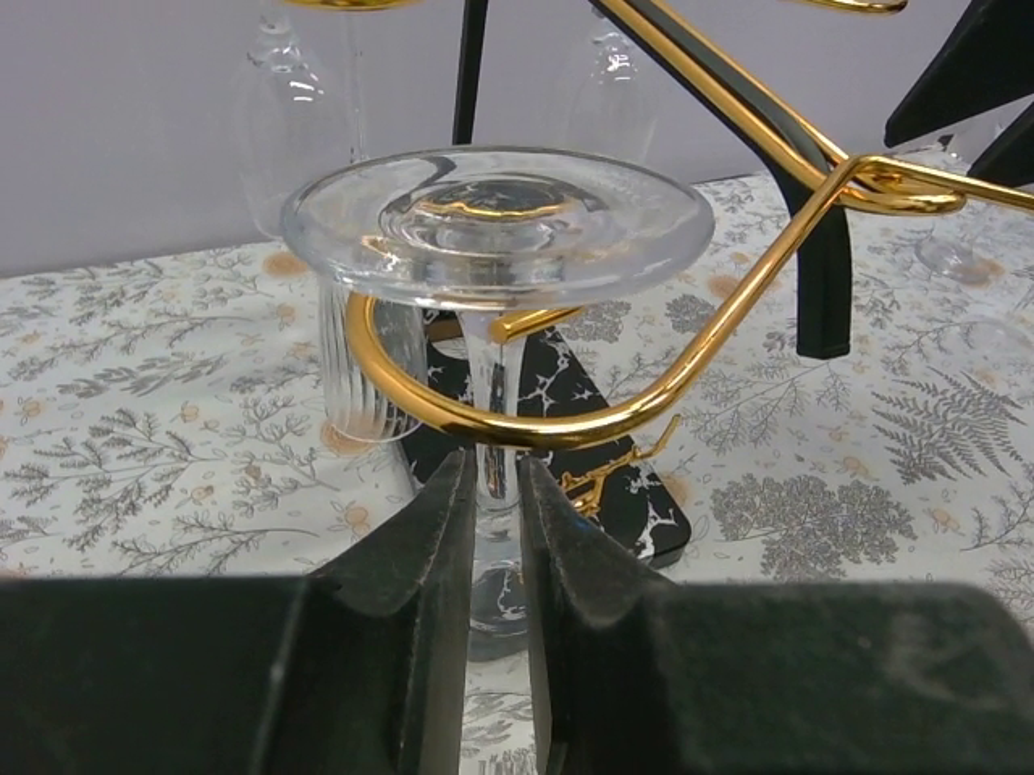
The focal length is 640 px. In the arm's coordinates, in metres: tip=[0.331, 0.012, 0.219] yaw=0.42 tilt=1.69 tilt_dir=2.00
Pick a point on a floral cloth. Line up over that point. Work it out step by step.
Floral cloth: pixel (170, 448)
Going straight down, the gripper lands at: (472, 751)
Error right in the picture ≈ -0.197 m
Error up in the picture ≈ 0.166 m
Picture right, in the arm's axes = (cos(yaw), sin(yaw)) = (cos(0.42), sin(0.42)) = (0.913, 0.408)
Picture up, in the arm's axes = (-sin(yaw), cos(yaw)) = (-0.408, 0.913)
Move = error right · picture right + error up · picture up = -0.197 · (0.913, 0.408) + 0.166 · (-0.408, 0.913) = (-0.248, 0.071) m
Goal = tip + move = (0.331, 0.012) + (-0.248, 0.071) = (0.083, 0.083) m
Length of the move = √((-0.248)² + 0.071²) = 0.258 m
Lined up before moving (within 0.02 m)? 0.258 ≥ 0.02, so no
